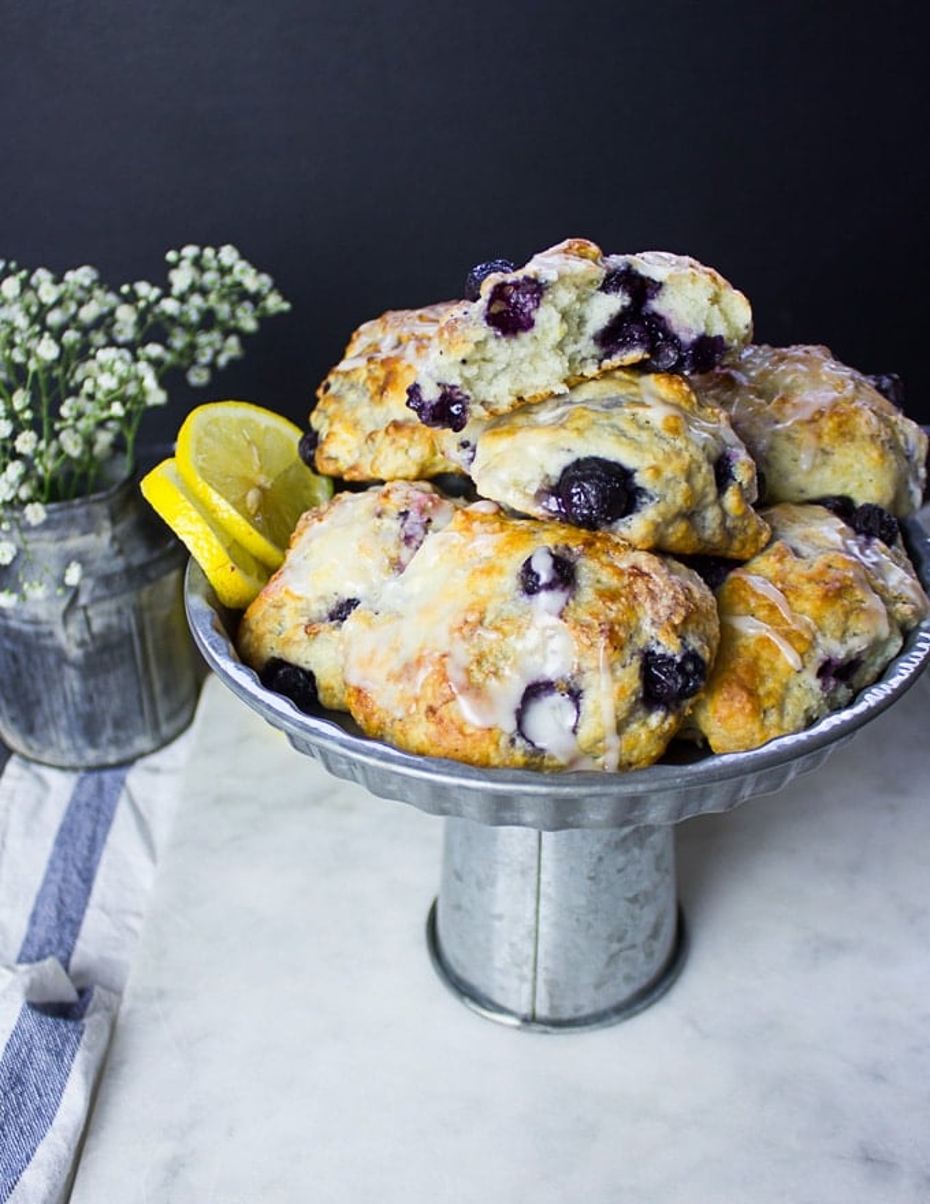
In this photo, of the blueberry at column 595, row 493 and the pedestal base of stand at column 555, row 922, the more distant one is the pedestal base of stand.
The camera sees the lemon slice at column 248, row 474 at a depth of 0.52 metres.
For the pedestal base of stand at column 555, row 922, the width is 0.07 metres.
